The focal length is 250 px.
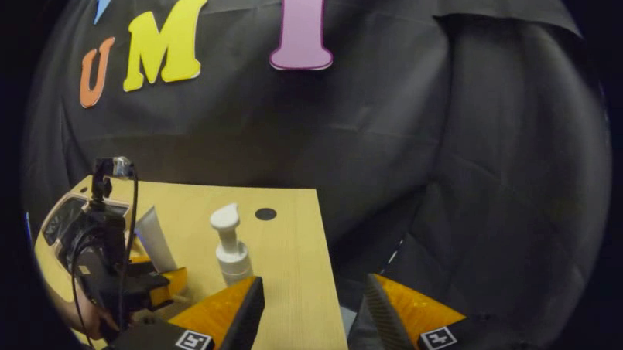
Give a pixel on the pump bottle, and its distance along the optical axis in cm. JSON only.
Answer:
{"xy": [231, 251], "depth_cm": 32.3}

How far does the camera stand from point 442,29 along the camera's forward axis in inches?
24.53

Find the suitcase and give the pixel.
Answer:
(59, 220)

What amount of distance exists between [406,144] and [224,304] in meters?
0.786

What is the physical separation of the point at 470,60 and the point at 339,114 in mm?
466

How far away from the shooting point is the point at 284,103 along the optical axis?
71.3 centimetres

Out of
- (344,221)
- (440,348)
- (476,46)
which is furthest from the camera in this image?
(344,221)

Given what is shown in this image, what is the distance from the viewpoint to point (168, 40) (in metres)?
0.602

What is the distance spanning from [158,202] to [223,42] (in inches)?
22.72

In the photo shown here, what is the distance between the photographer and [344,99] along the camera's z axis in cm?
71.7

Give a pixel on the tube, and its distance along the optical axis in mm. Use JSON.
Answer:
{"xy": [154, 239], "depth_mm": 312}

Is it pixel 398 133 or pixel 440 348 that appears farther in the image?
pixel 398 133

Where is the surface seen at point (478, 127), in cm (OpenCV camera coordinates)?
(47.9, -16.2, 60.7)

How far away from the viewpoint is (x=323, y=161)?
0.798m

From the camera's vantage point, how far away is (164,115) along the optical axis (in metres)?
0.707

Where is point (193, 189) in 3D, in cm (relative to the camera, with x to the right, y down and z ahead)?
(-38.4, 4.9, 76.9)

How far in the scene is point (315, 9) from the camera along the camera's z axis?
1.919ft

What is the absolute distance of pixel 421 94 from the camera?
71.2 centimetres

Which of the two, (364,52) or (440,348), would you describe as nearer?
(440,348)

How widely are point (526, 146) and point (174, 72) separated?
1010 mm
